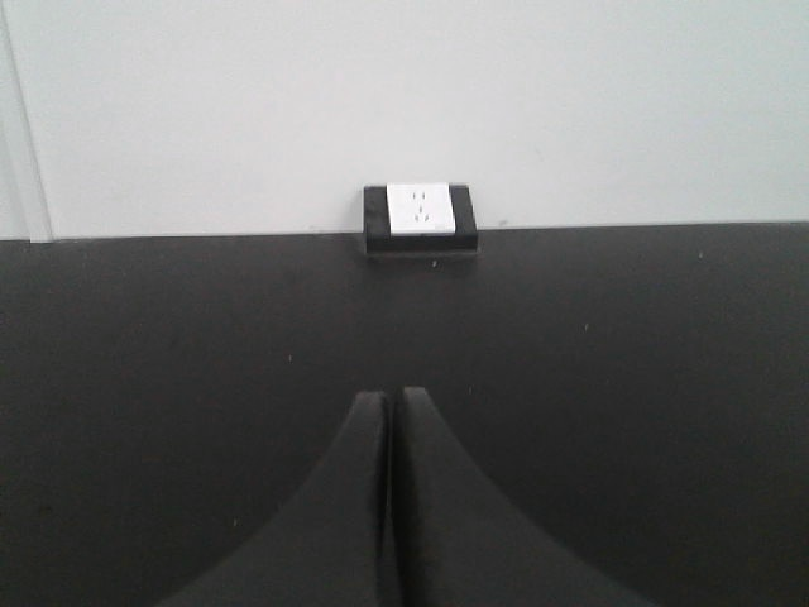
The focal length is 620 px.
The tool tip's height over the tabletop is 22.5 cm.
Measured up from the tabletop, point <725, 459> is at 0.0 cm.
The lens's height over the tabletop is 30.1 cm.
